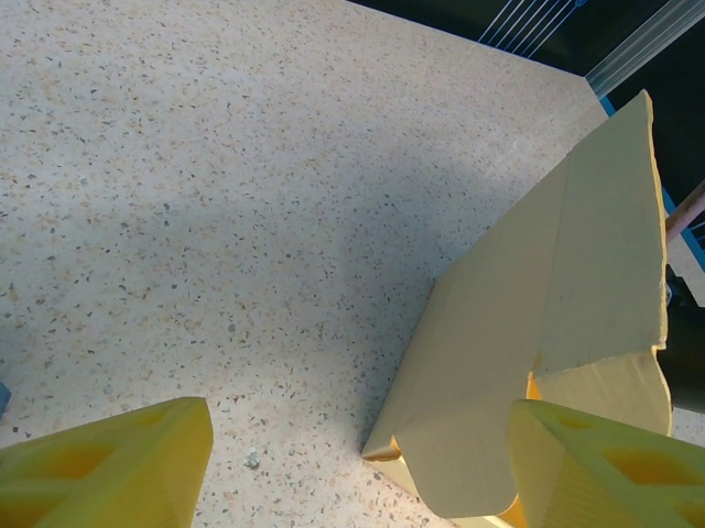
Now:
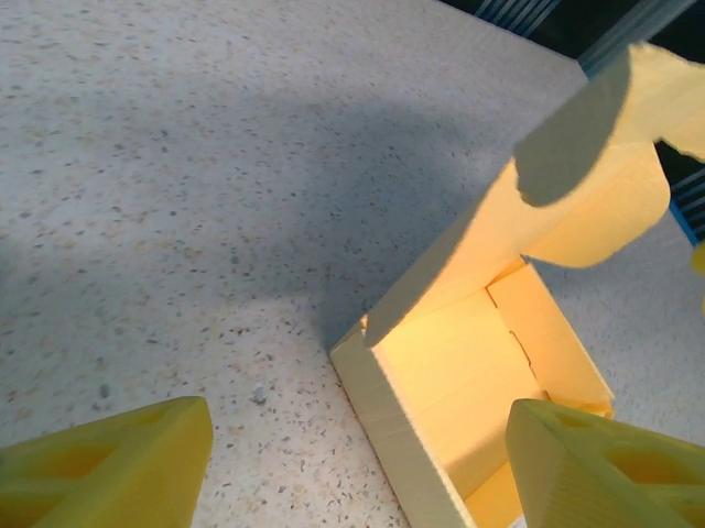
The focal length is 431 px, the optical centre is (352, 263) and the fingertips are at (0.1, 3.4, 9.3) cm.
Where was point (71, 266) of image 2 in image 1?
[81, 348]
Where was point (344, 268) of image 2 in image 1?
[336, 327]
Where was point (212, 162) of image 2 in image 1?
[211, 230]
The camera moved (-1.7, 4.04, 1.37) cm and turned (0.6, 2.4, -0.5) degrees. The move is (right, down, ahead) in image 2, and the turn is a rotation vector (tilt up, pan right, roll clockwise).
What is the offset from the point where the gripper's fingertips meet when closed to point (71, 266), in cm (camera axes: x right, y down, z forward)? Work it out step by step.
In image 1: (81, 348)
Lens distortion: small
Corrected for the turn = (81, 348) rotated by (-0.6, -2.4, 0.5) degrees = (54, 353)
Parallax in y = 353 - 266 = 87 px
Pixels from centre = 353 - 263 = 90 px
Depth = (focal length * move down - pixels from centre * move ahead) / parallax = (431 * 4.04 - 90 * 1.37) / 87 = (1741.24 - 123.3) / 87 = 1617.94 / 87 = 18.6 cm
Right of the camera ≈ -12.3 cm
Down from the camera ≈ 0.1 cm
From the fingertips = (right, down, depth) - fingertips = (-12.3, 0.1, 18.6) - (0.1, 3.4, 9.3) = (-12.4, -3.3, 9.3) cm
Is that point where the fingertips would close? no
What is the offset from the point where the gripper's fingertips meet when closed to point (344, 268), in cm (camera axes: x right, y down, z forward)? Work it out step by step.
In image 1: (336, 327)
Lens distortion: small
Corrected for the turn = (336, 327) rotated by (-0.6, -2.4, 0.5) degrees = (317, 332)
Parallax in y = 332 - 268 = 64 px
Pixels from centre = 332 - 263 = 69 px
Depth = (focal length * move down - pixels from centre * move ahead) / parallax = (431 * 4.04 - 69 * 1.37) / 64 = (1741.24 - 94.53) / 64 = 1646.71 / 64 = 25.7 cm
Right of the camera = (x - centre x) * depth / focal length = (344 - 352) * 25.7 / 431 = -0.5 cm
Down from the camera = (y - centre y) * depth / focal length = (268 - 263) * 25.7 / 431 = 0.3 cm
From the fingertips = (right, down, depth) - fingertips = (-0.5, 0.3, 25.7) - (0.1, 3.4, 9.3) = (-0.6, -3.1, 16.4) cm
Is that point where the fingertips would close? no
